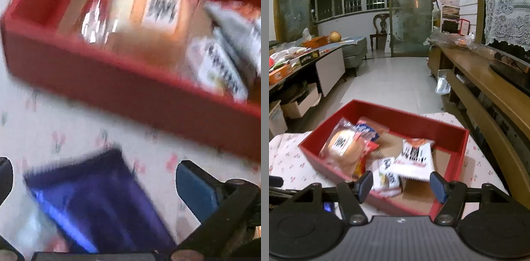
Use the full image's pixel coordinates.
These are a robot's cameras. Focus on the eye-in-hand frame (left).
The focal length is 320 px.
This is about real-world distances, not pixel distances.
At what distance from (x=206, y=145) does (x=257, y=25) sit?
133 mm

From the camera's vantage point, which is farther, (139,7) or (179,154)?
(179,154)

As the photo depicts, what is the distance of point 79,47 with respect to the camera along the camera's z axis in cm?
18.2

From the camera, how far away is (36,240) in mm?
196

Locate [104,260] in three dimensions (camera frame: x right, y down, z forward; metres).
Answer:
(-0.005, 0.028, 0.064)

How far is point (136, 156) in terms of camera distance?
240 millimetres

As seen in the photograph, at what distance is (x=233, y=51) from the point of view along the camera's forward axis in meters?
0.29

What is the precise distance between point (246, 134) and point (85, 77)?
0.414 ft

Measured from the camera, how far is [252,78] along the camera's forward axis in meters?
0.28

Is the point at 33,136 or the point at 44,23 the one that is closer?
the point at 33,136

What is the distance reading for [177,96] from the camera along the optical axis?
8.00 inches

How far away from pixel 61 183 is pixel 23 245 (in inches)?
2.01

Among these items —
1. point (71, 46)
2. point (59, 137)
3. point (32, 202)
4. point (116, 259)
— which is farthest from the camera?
point (59, 137)

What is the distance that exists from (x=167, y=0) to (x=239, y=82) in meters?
0.11

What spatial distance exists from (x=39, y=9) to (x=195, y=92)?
0.453 feet

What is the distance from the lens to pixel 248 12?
298 millimetres

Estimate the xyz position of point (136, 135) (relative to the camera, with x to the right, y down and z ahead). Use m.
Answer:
(0.004, 0.004, 0.247)

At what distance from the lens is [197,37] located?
11.90 inches

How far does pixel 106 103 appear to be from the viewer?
23.4cm

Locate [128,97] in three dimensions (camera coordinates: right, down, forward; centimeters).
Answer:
(-0.1, -2.3, 21.8)

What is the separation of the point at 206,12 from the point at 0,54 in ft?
0.72

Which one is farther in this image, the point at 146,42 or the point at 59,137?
the point at 59,137

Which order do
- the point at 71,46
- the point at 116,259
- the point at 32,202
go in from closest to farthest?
the point at 116,259 → the point at 71,46 → the point at 32,202
